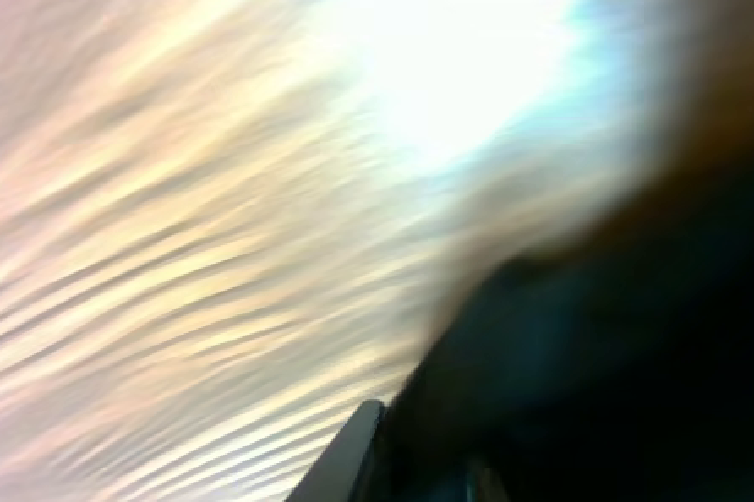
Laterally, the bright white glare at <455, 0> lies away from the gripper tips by 5 mm right.
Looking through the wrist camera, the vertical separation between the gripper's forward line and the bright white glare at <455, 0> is 68 mm up.
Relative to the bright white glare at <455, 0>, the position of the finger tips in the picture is lower.
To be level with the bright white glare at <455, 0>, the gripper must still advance 17 mm.
